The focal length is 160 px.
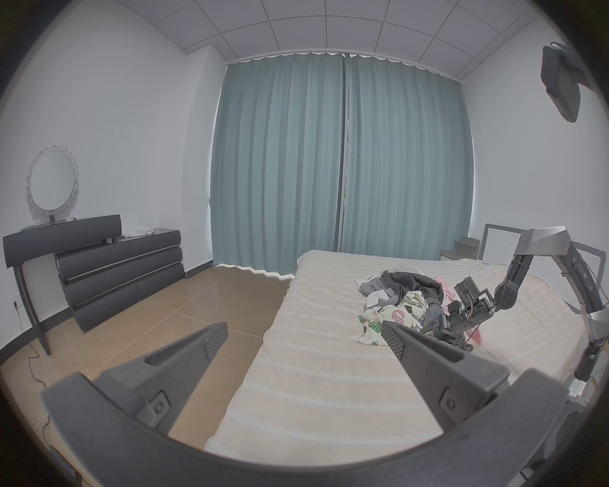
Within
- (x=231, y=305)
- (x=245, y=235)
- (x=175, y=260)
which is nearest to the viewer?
(x=231, y=305)

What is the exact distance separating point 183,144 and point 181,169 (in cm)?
27.3

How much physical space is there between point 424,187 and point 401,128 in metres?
0.711

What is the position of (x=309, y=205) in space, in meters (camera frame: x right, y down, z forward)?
(0.061, -0.397, 1.716)

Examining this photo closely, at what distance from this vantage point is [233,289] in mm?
1518

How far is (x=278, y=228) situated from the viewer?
1.826 m

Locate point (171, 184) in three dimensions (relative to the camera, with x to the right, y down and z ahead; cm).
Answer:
(-139.7, -62.1, 138.8)

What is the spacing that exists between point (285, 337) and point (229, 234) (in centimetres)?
175.8

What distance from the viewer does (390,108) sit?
1380 millimetres

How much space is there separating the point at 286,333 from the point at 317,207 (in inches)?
55.52

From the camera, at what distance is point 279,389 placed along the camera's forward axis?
0.911ft

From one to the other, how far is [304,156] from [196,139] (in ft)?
4.060

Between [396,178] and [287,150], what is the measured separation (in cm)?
121.4

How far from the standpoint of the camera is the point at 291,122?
155.5 cm

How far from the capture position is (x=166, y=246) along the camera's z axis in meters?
1.323

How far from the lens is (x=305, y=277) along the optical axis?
0.914m

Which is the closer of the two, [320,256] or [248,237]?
[320,256]

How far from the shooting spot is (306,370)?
335 mm

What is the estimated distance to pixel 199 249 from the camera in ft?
5.838

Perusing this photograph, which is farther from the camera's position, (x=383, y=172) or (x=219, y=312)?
(x=383, y=172)

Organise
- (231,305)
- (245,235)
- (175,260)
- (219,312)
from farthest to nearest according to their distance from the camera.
1. (245,235)
2. (175,260)
3. (231,305)
4. (219,312)

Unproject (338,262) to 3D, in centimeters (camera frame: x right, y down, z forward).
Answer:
(26.4, 14.1, 120.9)
